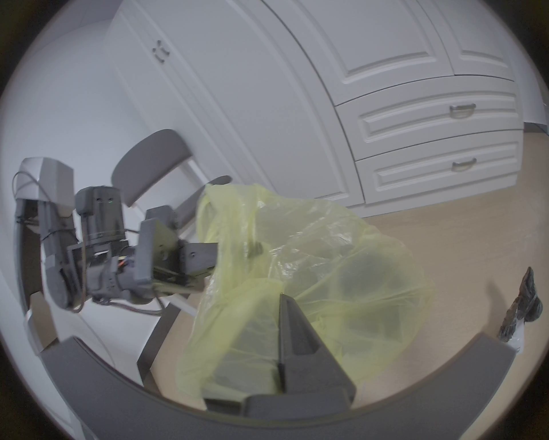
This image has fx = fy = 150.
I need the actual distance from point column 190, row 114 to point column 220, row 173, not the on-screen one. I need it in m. 0.297 m.
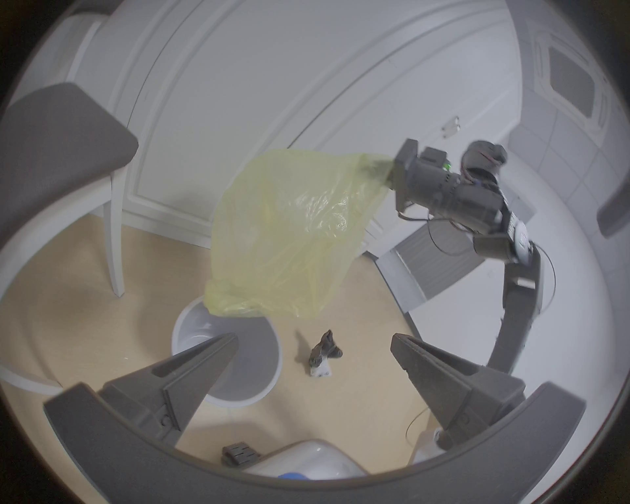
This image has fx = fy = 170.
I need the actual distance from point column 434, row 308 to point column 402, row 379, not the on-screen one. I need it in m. 1.197 m.
